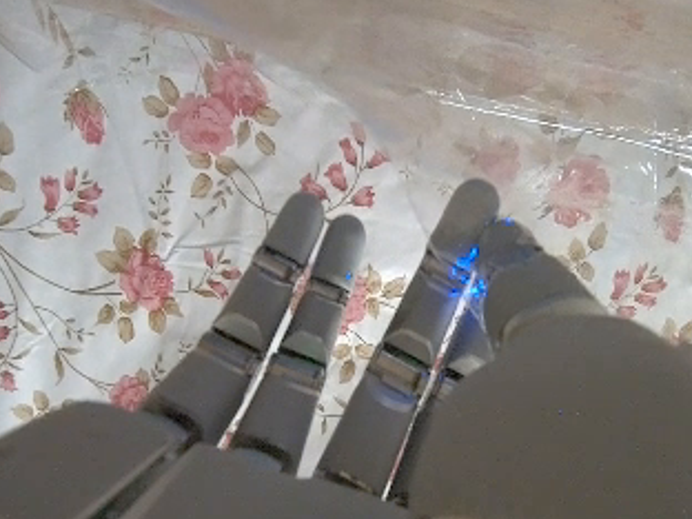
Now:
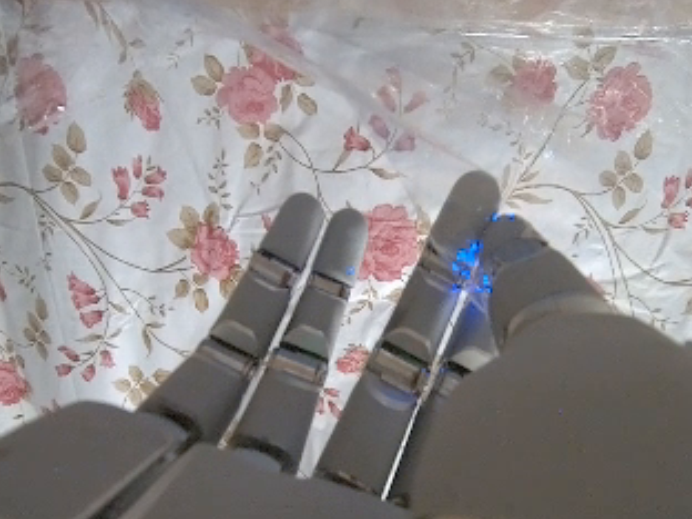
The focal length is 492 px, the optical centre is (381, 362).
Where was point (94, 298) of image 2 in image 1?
[1, 312]
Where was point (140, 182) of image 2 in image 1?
[72, 196]
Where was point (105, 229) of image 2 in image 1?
[24, 240]
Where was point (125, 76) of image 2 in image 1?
[68, 83]
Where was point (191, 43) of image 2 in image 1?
[147, 61]
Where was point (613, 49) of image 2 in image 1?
[575, 140]
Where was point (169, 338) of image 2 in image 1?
[85, 366]
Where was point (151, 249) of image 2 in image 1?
[76, 268]
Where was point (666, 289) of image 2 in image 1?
hidden
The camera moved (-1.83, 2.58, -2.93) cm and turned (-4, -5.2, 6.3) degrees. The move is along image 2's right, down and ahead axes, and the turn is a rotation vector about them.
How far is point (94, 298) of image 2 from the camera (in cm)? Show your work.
Same point in image 1: (1, 312)
Lens distortion: small
Without the rotation = (1, 312) rotated by (4, 5.2, -6.3) degrees = (61, 319)
Parallax in x = 61 − 94 = -33 px
Pixels from centre = 61 − 381 = -320 px
Depth = (focal length × move right − pixels from centre × move ahead) / parallax = (492 × (-1.83) − (-320) × (-2.93)) / (-33) = (-900.36 − 937.6) / (-33) = -1837.96 / (-33) = 55.7 cm
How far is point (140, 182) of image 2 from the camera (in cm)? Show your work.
Same point in image 1: (72, 196)
Lens distortion: small, but non-square pixels can throw off triangulation
Depth by eye ≈ 54.1 cm
